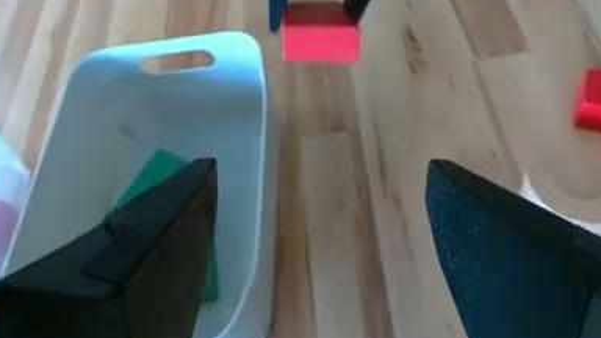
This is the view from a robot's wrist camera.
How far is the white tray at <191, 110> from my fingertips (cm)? roughly 29.4 cm
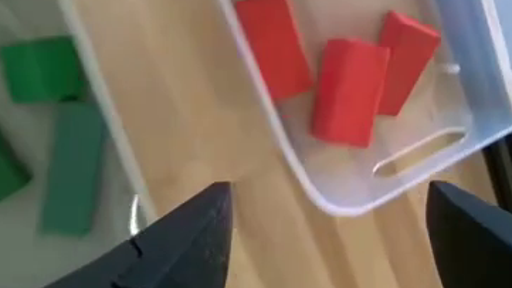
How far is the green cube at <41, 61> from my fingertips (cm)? roughly 18.3 cm
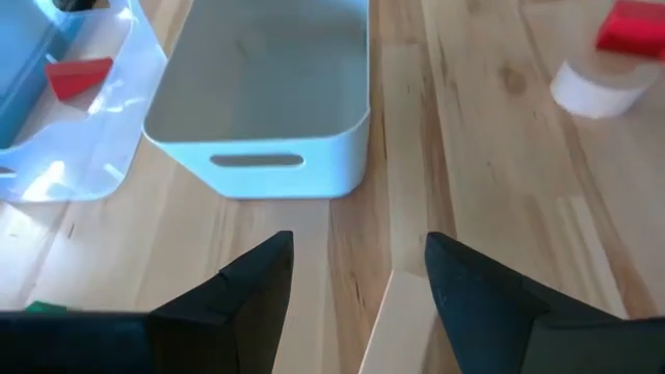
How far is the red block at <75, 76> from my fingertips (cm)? roughly 38.5 cm
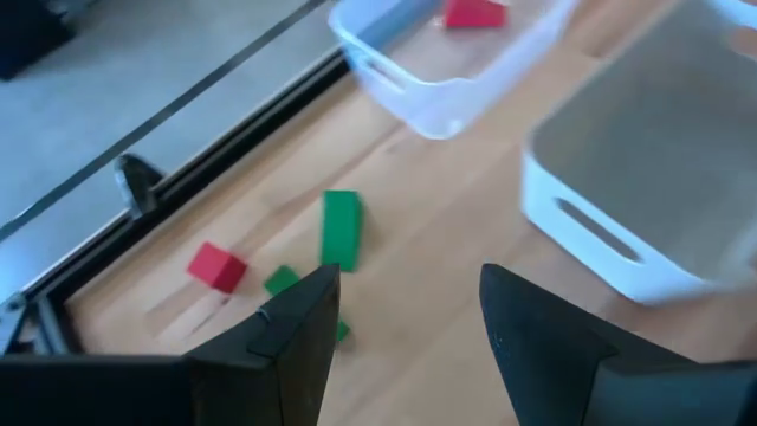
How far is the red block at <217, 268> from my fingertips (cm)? roughly 24.2 cm
